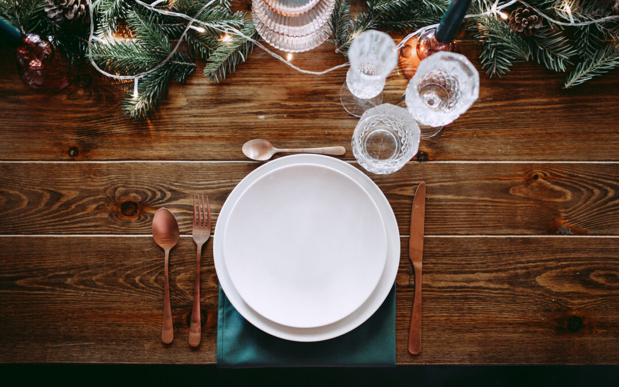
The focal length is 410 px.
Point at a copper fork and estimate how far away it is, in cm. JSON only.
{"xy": [199, 239], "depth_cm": 58.2}
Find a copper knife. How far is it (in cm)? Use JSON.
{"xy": [417, 267], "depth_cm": 57.8}
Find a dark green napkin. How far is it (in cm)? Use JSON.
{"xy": [305, 354], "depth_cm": 56.9}
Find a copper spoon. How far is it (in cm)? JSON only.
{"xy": [165, 242], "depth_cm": 58.5}
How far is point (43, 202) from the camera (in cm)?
60.2
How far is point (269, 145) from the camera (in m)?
0.583
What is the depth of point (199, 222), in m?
0.585
